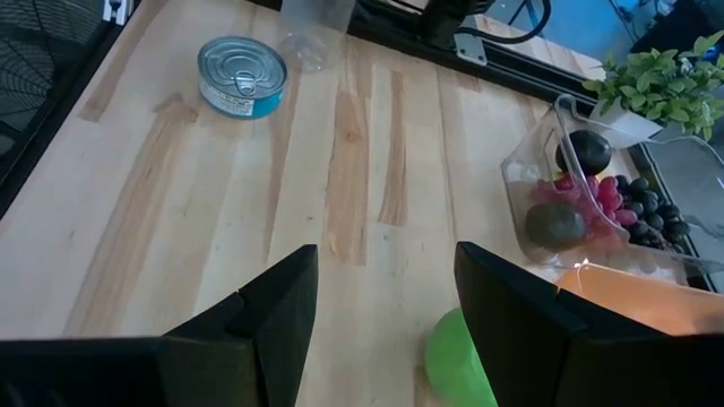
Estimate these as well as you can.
| closest to lens, the surface at (396, 39) or the surface at (252, 251) | The surface at (252, 251) |
| the surface at (678, 163) range from camera | 0.515 m |
| the surface at (79, 241) camera distance | 0.267 m |
| depth of the surface at (330, 29) | 0.387 m |
| distance to the surface at (550, 33) minus distance to the surface at (629, 133) | 2.214 m |
